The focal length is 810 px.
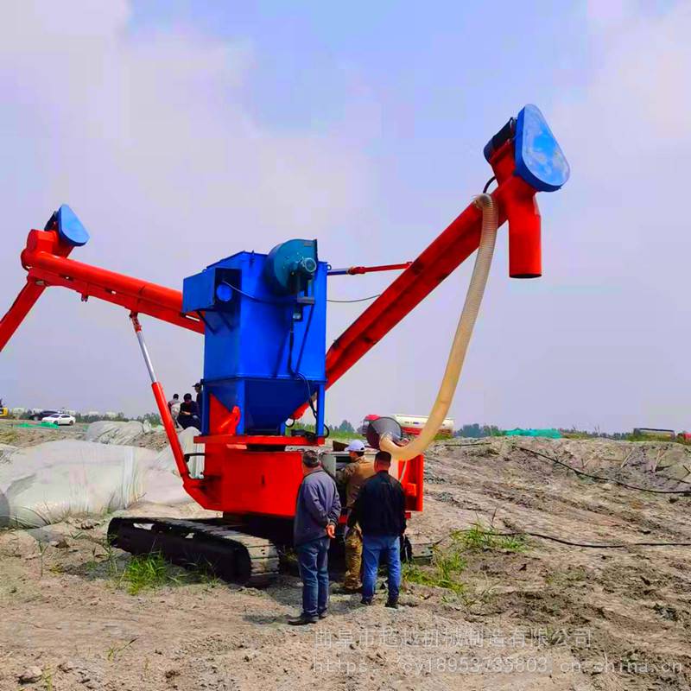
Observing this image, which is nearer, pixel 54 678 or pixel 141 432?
pixel 54 678

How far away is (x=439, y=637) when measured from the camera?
20.6ft

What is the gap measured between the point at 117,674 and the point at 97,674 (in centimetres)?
13

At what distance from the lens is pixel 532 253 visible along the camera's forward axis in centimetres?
666

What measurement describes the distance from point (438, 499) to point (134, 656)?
945 centimetres

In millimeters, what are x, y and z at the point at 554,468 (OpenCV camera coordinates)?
(4863, 2857, 18750)

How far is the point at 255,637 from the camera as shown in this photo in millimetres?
6055

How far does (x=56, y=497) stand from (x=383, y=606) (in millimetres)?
5486

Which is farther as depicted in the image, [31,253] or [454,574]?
[31,253]

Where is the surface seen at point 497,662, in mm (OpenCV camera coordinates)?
(1100, 2284, 5828)

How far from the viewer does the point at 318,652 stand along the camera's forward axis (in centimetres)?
577

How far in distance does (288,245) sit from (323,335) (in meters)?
1.05

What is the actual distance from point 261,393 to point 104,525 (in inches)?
157

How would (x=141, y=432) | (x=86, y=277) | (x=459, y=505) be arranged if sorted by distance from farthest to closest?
(x=141, y=432) > (x=459, y=505) > (x=86, y=277)

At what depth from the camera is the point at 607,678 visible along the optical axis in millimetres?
5551

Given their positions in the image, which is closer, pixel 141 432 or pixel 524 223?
pixel 524 223

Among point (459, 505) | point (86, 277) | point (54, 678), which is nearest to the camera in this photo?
point (54, 678)

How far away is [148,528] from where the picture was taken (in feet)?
33.3

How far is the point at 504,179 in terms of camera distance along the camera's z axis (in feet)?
23.0

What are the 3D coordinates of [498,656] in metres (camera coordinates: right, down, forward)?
(1.13, 2.29, 5.95)

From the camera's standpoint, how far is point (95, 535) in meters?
10.4

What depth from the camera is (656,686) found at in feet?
17.9

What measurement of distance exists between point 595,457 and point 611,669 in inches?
552
